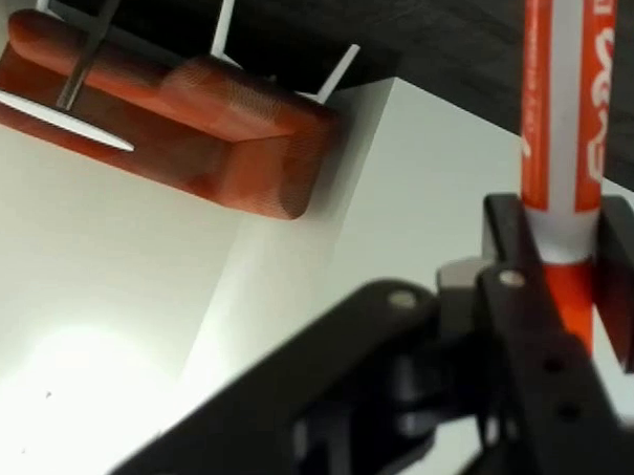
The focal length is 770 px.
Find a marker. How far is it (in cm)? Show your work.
Position in the image: (565, 44)
Edges: (525, 64), (612, 66)
Apparent span = √((612 − 525)² + (66 − 64)²) = 87 px
Actual span ≈ 1.7 cm
Depth = focal length × actual span / apparent span = 770 × 1.7 / 87 = 15.0 cm
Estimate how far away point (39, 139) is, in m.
4.428
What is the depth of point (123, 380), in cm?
466.8
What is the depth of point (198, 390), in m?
4.554
